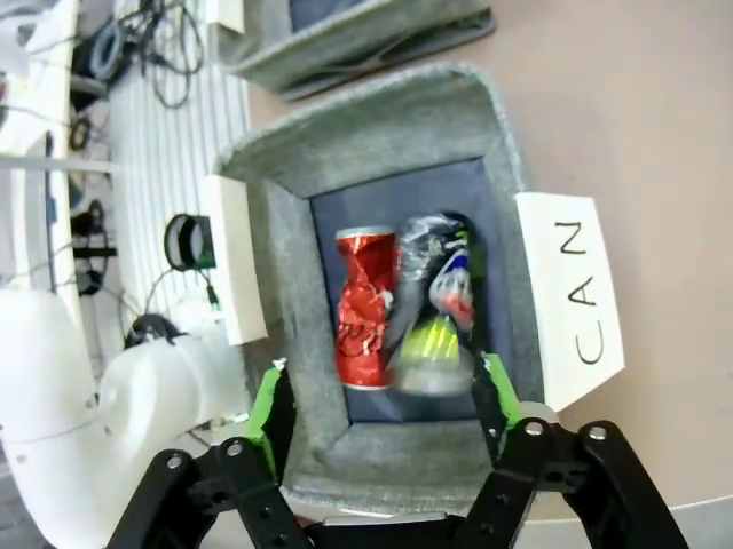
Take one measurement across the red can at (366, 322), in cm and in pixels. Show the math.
True size ≈ 12.6 cm
Edge pixels: (366, 228), (366, 389)
Size in the image = 389 - 228 = 161 px
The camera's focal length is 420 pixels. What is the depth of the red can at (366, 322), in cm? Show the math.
Distance from the camera = focal length * true size / size in the image = 420 * 12.6 / 161 = 32.9 cm
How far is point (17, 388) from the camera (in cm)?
23.7
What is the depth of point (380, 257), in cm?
31.8
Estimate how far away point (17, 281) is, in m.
0.765
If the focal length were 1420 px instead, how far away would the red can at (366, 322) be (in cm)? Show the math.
Distance from the camera = focal length * true size / size in the image = 1420 * 12.6 / 161 = 111.1 cm
